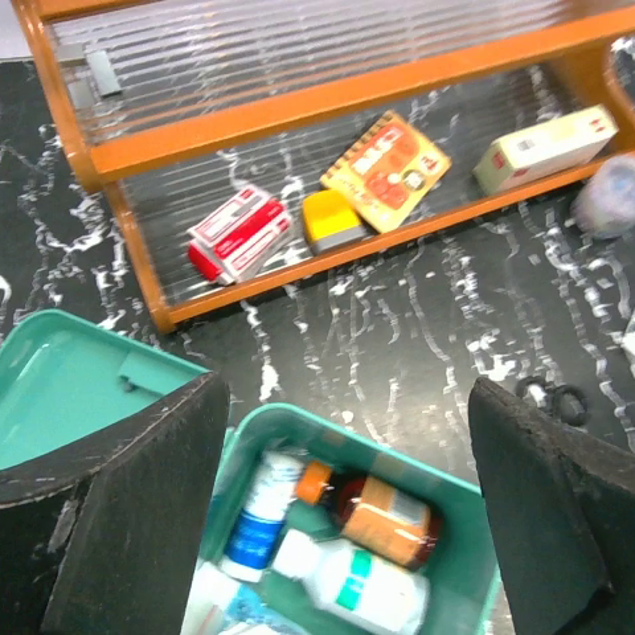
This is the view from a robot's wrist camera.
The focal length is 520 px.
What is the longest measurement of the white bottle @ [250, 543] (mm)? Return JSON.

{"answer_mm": 85}

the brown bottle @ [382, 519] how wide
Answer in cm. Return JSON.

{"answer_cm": 4.3}

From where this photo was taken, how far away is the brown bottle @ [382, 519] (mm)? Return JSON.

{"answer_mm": 342}

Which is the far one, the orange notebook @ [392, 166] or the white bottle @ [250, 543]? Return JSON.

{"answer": "orange notebook"}

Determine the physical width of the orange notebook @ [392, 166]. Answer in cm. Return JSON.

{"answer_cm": 7.9}

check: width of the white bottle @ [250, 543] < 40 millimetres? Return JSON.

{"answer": true}

